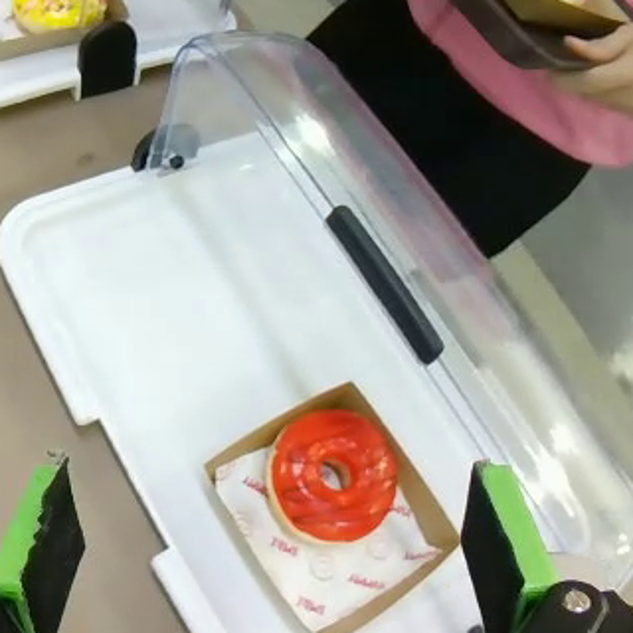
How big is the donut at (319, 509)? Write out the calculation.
Real size ~ 9.0 cm
Opposite edges: (332, 410), (332, 541)
Size in pixels = 541 - 410 = 131 px
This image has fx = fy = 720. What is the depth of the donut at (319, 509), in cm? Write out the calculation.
Depth = focal length * real size / size in pixels = 720 * 9.0 / 131 = 49.5 cm
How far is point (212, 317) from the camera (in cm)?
53.8
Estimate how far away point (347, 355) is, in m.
0.548
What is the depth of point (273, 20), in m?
2.145
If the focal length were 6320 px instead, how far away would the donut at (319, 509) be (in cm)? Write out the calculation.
Depth = focal length * real size / size in pixels = 6320 * 9.0 / 131 = 434.2 cm
